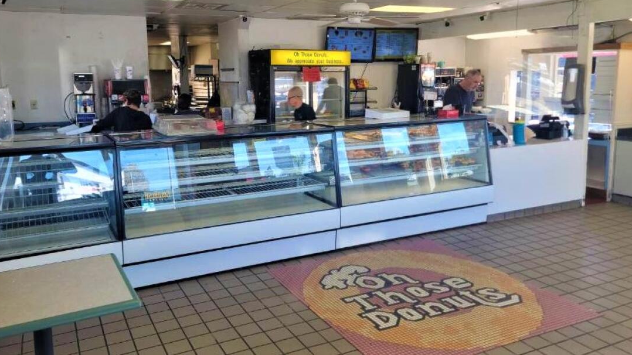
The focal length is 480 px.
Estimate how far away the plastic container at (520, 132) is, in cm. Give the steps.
Endpoints: (518, 121), (519, 144)
Physical span ~ 30.8 cm
Span in pixels = sqrt((519 - 518)**2 + (144 - 121)**2) = 23 px
Distance = focal length * physical span / span in pixels = 480 * 30.8 / 23 = 642.8 cm
